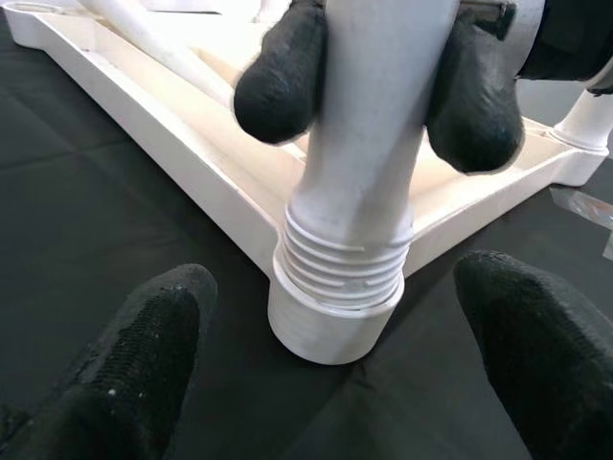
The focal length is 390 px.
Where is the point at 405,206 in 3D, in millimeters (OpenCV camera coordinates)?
(31, -7, 127)

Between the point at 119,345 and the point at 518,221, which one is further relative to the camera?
the point at 518,221

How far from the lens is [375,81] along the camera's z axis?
0.291 feet

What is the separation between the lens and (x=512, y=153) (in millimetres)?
73

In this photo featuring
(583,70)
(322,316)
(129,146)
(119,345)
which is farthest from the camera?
(129,146)

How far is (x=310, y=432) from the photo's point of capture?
0.15 meters

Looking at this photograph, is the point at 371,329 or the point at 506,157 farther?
the point at 371,329

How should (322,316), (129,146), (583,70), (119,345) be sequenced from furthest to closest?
(129,146)
(583,70)
(322,316)
(119,345)

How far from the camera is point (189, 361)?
81 mm

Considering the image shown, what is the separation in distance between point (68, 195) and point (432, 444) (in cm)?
23.5

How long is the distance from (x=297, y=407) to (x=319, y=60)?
129 millimetres

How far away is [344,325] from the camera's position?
148 millimetres

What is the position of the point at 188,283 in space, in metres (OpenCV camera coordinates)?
(-0.027, 0.012, 0.087)

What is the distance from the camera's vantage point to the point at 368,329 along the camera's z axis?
6.09 inches

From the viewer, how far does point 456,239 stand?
0.26 m

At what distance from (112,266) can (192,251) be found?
39 millimetres

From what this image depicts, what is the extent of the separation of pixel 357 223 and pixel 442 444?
0.10 meters

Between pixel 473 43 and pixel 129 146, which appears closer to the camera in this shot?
pixel 473 43

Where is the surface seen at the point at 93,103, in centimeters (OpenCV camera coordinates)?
(-17.3, -10.1, 31.1)

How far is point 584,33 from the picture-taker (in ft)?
0.56

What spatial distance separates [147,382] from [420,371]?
146 millimetres

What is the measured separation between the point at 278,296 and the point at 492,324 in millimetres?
88

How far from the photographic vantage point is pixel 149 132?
0.801 ft
